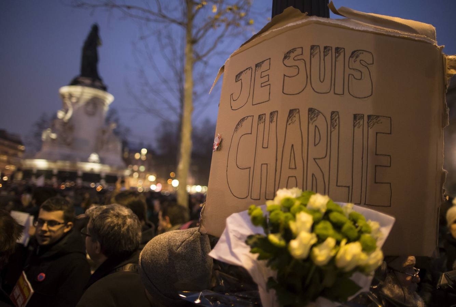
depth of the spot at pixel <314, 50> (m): 1.15
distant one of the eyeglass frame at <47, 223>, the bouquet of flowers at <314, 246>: eyeglass frame
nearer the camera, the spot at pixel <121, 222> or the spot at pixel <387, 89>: spot at pixel <387, 89>
